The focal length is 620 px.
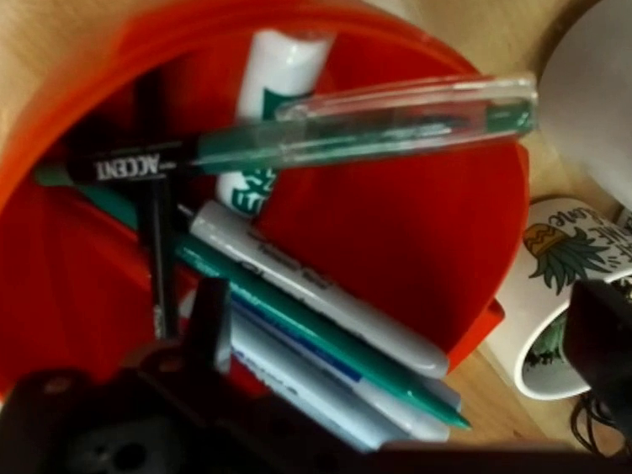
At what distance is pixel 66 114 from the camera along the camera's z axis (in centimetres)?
10.2

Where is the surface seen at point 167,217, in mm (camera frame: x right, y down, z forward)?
(-40, -5, 163)

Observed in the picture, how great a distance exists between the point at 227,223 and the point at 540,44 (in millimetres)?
143

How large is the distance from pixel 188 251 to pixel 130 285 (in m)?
0.03

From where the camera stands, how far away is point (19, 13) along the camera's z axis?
0.17m

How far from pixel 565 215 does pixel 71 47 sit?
213mm

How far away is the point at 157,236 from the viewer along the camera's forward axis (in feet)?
0.53

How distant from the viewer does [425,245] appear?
19.4 cm

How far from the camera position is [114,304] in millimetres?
182

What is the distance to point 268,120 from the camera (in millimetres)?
144

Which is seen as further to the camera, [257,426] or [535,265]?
[535,265]

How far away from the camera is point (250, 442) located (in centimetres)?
8.6

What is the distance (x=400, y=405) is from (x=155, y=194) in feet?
0.29

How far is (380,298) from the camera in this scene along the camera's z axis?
201 mm

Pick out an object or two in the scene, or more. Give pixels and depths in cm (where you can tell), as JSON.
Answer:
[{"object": "blue-violet strip", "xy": [299, 343], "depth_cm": 17.1}, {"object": "black pen", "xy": [160, 256], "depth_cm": 16.4}, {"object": "clear-capped green pen", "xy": [337, 130]}, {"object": "orange bowl", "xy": [395, 223], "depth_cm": 20.2}]

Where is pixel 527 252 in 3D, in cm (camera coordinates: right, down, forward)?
(9.0, 0.6, 26.8)

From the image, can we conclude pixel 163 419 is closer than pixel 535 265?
Yes

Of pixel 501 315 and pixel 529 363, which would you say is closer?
pixel 501 315
